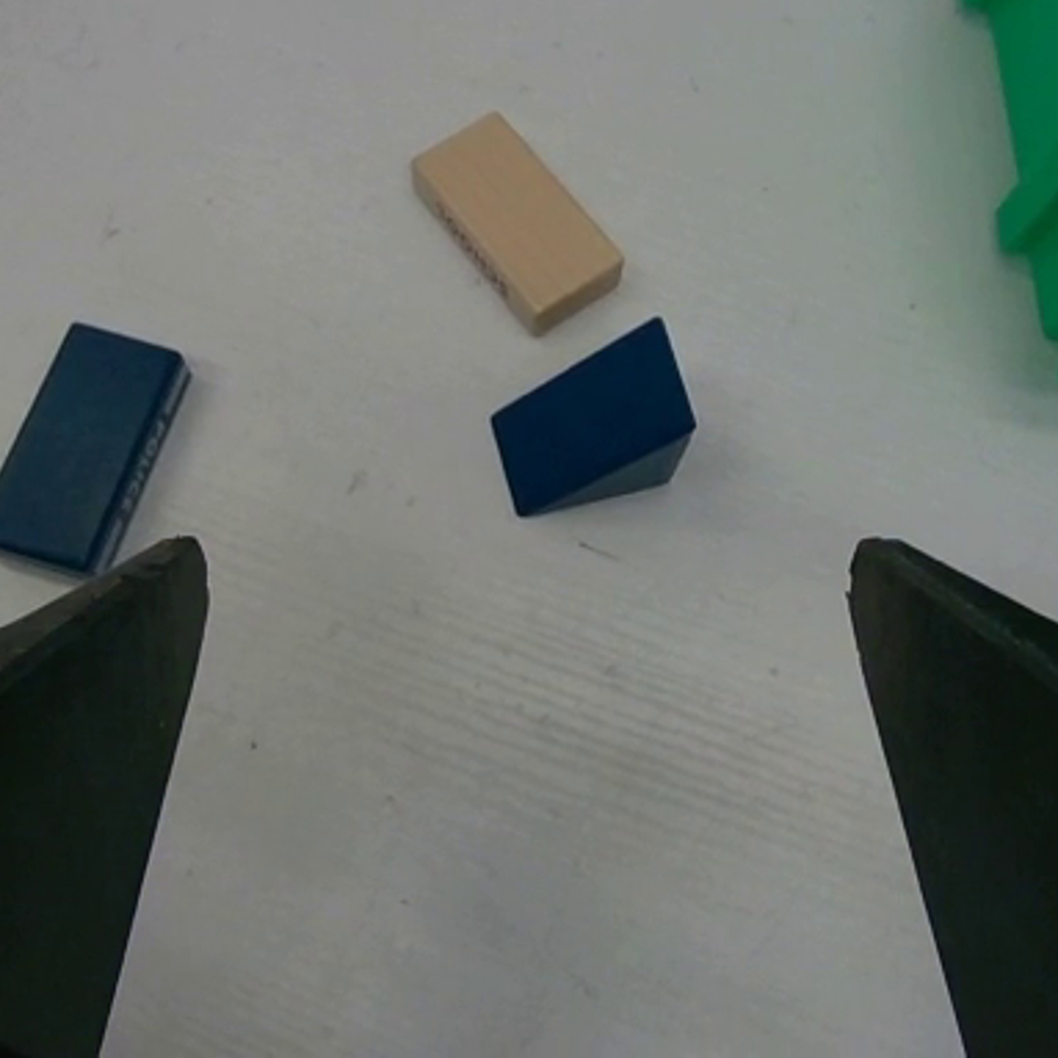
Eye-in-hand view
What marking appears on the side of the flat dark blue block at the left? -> The side of the block bears light-coloured lettering that appears to read "POLICE".
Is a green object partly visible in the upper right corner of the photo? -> Yes, a green object is partly visible in the upper right corner.
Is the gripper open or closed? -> The gripper is open, with its two dark jaws spread apart.
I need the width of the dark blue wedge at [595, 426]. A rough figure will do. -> Approximately 3 centimetres
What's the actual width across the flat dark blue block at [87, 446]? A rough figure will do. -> Approximately 3 centimetres
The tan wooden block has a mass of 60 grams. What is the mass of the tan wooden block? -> The tan wooden block has a mass of 60 grams.
